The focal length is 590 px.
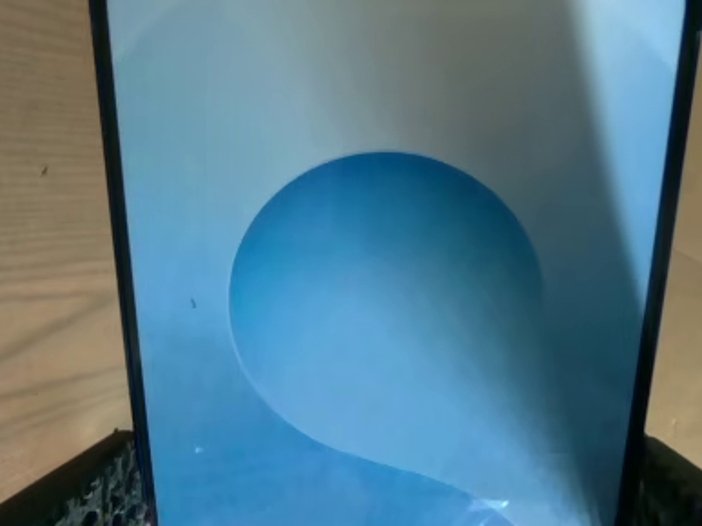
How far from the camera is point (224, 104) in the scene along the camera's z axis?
7.5cm

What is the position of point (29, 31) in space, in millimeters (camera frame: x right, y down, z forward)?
(-131, -95, 248)

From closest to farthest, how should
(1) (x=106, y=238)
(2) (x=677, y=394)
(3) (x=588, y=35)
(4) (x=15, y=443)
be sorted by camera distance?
(3) (x=588, y=35), (1) (x=106, y=238), (4) (x=15, y=443), (2) (x=677, y=394)

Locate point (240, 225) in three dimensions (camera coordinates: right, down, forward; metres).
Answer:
(-0.014, -0.005, 0.079)

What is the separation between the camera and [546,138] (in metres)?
0.072

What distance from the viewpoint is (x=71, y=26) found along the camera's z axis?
0.260 meters

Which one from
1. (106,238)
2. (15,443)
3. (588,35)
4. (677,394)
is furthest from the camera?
(677,394)

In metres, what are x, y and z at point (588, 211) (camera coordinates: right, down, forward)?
(0.031, -0.007, 0.074)

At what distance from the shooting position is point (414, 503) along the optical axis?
0.285 feet

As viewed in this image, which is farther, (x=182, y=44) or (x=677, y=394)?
(x=677, y=394)

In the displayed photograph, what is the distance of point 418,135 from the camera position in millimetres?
74

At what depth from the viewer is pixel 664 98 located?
0.228ft

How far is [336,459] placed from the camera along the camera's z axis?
8.6 cm

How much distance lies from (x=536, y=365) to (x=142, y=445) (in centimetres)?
5.8

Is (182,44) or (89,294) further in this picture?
(89,294)

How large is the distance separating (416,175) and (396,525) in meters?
0.052

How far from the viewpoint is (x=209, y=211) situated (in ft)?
0.257

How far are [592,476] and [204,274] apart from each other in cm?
6.2

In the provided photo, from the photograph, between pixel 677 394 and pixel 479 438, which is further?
pixel 677 394

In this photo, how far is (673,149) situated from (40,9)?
0.845 feet

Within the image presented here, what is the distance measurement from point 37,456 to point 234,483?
367mm

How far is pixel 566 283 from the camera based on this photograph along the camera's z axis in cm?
7.7

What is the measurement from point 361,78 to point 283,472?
2.22 inches
